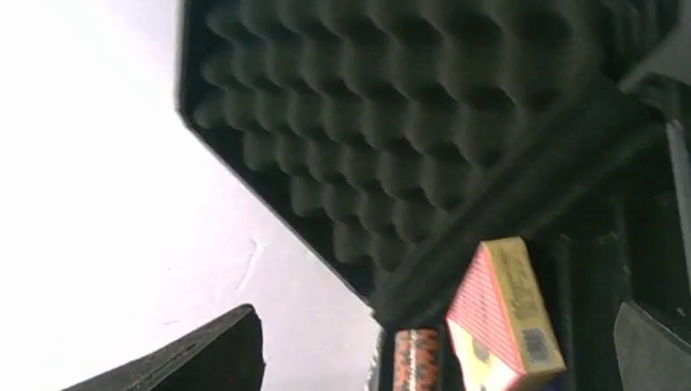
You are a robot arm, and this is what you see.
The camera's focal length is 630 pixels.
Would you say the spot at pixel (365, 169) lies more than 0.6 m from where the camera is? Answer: no
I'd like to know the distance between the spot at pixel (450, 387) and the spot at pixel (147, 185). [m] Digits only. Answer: 0.376
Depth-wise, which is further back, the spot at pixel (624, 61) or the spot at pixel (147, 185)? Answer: spot at pixel (147, 185)
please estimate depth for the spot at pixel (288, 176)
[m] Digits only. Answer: 0.478
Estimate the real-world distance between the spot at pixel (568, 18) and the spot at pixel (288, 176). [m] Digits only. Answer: 0.278
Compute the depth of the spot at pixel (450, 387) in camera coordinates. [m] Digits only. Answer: 0.391
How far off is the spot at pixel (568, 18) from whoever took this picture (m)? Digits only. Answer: 0.237
